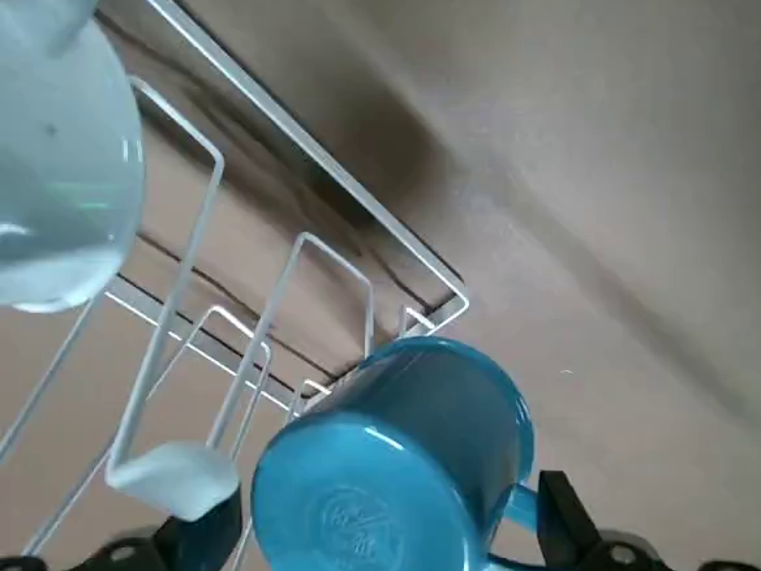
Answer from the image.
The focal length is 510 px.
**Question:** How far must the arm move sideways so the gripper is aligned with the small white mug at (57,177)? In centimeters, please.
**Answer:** 5.9 centimeters to the left.

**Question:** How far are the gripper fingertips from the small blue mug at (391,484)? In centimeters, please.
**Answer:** 3.4 centimeters.

